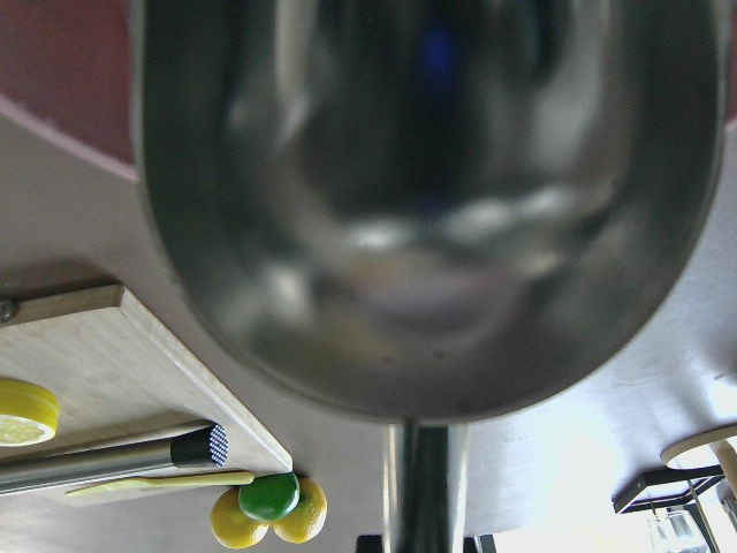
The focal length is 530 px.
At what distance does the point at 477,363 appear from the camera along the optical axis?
0.11 meters

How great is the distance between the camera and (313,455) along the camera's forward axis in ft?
1.84

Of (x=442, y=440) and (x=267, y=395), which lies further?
(x=267, y=395)

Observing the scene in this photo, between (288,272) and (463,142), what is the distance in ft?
0.15

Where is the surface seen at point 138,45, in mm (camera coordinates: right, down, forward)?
(-44, -44, 102)

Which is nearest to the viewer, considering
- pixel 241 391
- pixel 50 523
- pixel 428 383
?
pixel 428 383

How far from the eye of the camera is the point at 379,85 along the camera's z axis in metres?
0.11

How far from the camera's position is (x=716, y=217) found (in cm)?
30.7

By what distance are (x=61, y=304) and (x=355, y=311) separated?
240 millimetres

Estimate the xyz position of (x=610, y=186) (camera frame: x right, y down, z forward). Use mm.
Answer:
(52, -19, 115)

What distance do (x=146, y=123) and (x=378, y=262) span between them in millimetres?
54

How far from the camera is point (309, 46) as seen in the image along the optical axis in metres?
0.11

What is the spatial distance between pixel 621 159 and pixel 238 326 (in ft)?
0.29

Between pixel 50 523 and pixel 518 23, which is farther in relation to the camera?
pixel 50 523

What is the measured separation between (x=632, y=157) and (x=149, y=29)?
102 mm

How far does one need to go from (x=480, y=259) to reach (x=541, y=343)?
21mm

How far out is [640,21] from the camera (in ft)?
0.35

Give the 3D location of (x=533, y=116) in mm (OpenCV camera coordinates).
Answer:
(34, -33, 111)

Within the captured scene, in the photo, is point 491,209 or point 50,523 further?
point 50,523

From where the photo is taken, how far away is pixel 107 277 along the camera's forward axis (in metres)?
0.29

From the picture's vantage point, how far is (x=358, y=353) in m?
0.11

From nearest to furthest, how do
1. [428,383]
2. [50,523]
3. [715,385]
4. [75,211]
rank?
1. [428,383]
2. [75,211]
3. [715,385]
4. [50,523]

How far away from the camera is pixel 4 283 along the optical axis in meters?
0.28
